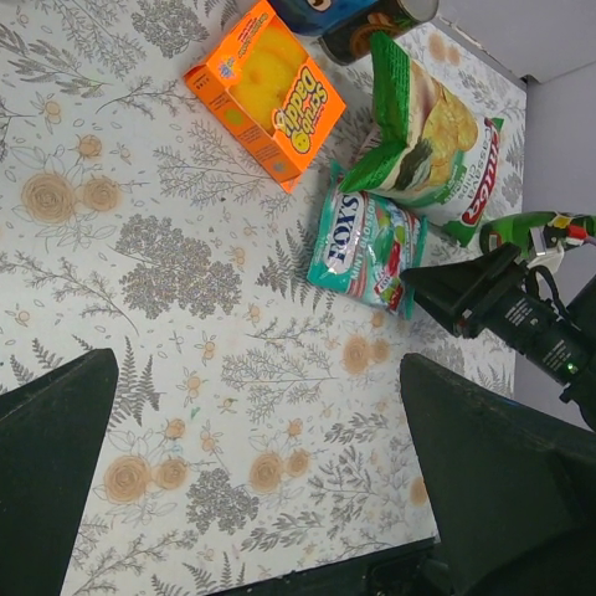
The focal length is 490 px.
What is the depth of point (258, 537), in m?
0.487
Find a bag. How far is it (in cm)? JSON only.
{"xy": [371, 241], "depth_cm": 55.1}
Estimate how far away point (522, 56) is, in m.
0.787
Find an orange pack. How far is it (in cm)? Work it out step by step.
Position in the image: (283, 121)
Opposite edges: (223, 40), (321, 145)
Size in pixels = sqrt((321 - 223)**2 + (145 - 40)**2) = 144 px
Physical size ~ 13.4 cm
Distance = focal length * physical size / size in pixels = 490 * 13.4 / 144 = 45.6 cm
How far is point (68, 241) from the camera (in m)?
0.386
